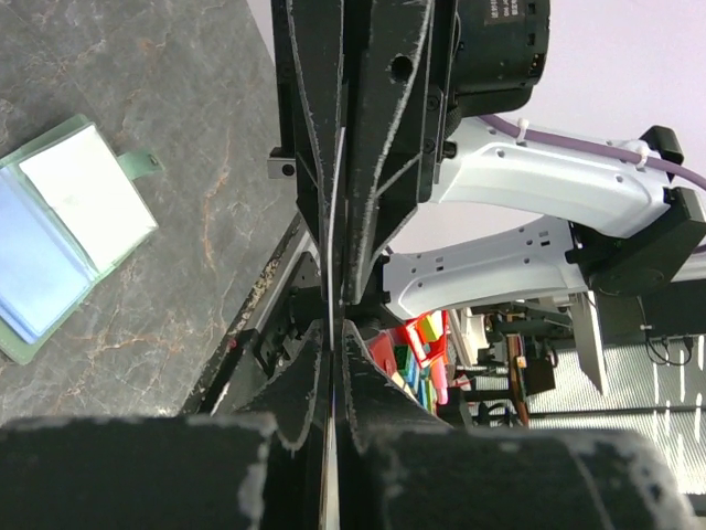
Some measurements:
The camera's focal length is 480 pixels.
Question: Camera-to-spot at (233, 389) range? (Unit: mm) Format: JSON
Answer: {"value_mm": 485}

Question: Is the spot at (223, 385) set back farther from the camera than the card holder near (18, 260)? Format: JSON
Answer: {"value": true}

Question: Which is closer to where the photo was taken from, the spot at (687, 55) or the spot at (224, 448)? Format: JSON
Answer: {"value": "spot at (224, 448)"}

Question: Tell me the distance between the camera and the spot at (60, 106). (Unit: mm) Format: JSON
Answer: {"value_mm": 350}

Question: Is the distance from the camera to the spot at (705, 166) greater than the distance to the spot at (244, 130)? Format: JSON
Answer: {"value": true}

